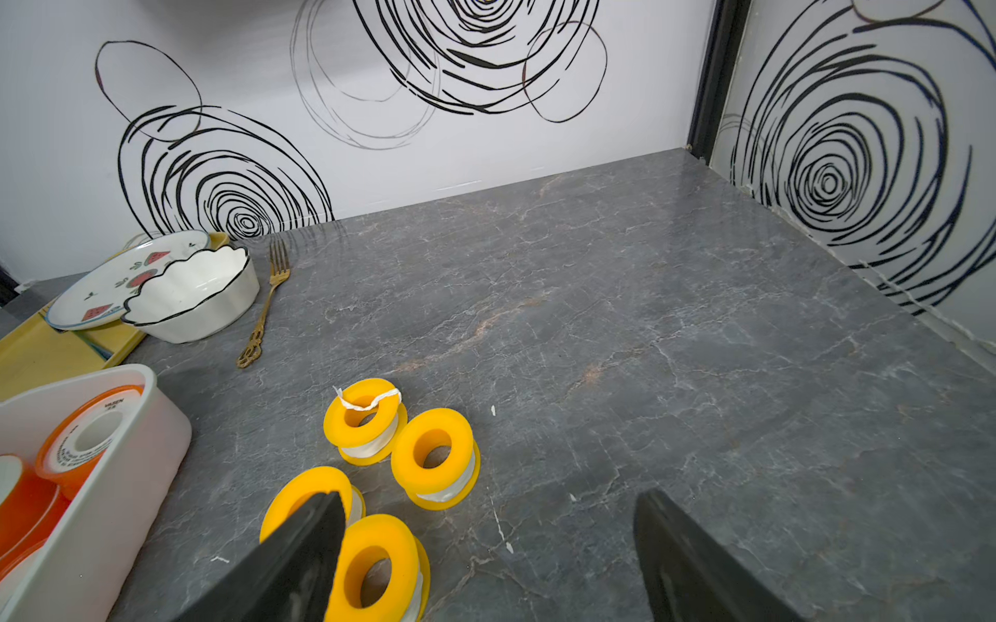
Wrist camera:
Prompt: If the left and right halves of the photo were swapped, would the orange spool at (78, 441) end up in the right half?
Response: Yes.

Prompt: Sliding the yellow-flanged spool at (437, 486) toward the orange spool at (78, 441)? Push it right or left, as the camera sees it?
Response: Left.

